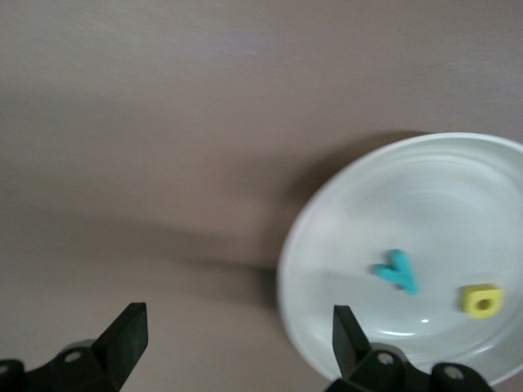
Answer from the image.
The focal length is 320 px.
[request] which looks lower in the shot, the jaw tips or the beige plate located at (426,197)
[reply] The jaw tips.
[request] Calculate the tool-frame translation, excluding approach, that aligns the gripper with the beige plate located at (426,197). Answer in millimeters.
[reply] Right by 120 mm, then up by 54 mm.
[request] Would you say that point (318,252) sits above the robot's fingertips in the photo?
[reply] Yes.
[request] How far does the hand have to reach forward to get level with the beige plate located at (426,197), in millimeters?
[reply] About 52 mm.
